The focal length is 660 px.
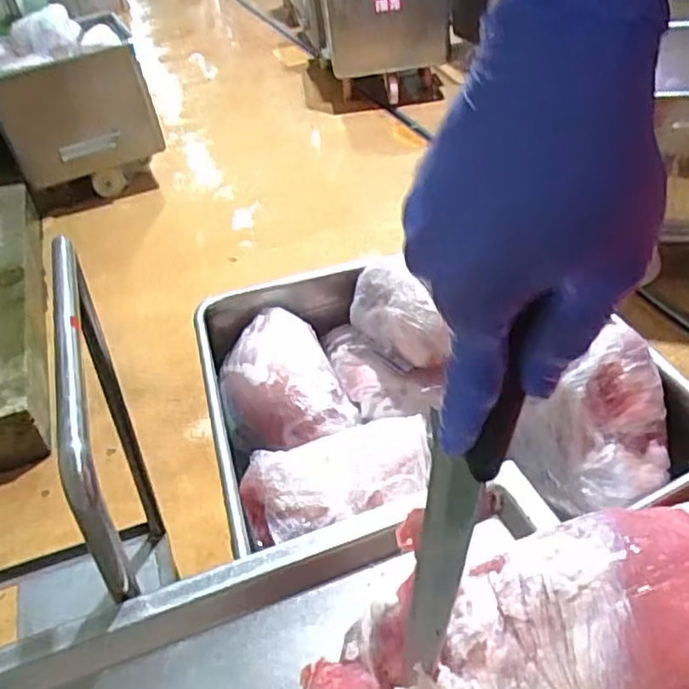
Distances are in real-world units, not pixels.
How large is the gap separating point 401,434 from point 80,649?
0.518 metres

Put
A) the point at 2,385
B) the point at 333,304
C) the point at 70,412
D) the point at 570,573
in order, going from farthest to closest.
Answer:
the point at 2,385, the point at 333,304, the point at 70,412, the point at 570,573

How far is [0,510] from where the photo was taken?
5.362ft

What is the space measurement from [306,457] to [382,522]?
1.037ft

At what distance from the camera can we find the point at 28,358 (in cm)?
180.6

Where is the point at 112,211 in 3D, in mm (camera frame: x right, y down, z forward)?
(-967, -555, 2737)

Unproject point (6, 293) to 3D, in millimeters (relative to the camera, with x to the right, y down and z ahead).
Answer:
(-1035, -158, 2008)

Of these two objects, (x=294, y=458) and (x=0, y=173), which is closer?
(x=294, y=458)

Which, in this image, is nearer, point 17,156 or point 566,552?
point 566,552

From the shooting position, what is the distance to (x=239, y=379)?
107.9 cm

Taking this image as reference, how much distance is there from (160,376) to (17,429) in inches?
18.08

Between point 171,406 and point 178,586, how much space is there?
1.367 m

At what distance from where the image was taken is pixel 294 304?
1.270 m

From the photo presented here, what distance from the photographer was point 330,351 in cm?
119.9

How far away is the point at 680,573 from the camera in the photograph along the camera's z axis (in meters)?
0.346

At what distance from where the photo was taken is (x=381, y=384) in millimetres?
1109

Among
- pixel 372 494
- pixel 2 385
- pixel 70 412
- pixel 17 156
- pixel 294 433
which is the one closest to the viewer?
pixel 70 412

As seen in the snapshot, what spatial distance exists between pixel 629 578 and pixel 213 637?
1.182ft

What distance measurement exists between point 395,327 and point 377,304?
0.080 meters

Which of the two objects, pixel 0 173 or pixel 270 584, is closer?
pixel 270 584

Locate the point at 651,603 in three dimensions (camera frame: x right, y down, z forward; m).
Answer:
(0.157, 0.132, 0.335)

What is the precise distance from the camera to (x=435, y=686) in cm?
34.0

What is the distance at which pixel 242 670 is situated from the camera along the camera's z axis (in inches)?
21.13
